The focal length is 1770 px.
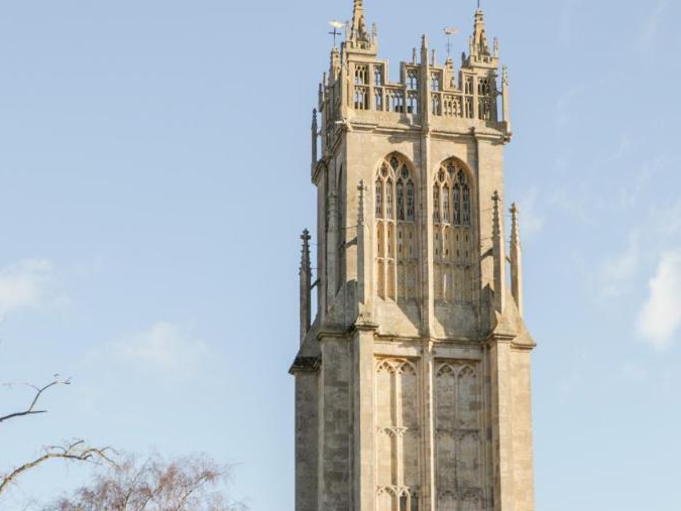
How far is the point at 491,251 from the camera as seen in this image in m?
67.7

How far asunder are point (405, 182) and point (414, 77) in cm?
482

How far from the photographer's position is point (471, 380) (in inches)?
2611

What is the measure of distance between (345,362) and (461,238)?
6990mm

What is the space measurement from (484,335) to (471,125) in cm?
885

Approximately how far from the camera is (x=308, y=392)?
69059mm

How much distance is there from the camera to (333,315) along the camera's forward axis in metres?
66.4

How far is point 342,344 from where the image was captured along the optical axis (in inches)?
2600

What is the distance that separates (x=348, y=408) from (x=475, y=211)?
372 inches

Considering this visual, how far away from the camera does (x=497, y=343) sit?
65.7 m

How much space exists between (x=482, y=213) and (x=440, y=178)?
2.23 m

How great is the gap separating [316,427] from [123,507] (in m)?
20.2

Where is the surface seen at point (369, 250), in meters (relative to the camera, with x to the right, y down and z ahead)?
(1.11, -0.19, 66.86)

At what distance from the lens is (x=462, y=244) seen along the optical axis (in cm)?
6837

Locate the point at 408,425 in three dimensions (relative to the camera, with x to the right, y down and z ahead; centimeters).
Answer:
(250, 631, 6528)

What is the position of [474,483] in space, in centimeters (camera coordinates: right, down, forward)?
(496, 844, 6511)

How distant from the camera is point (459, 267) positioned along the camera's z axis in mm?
67984

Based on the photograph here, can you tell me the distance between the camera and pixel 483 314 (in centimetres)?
6690
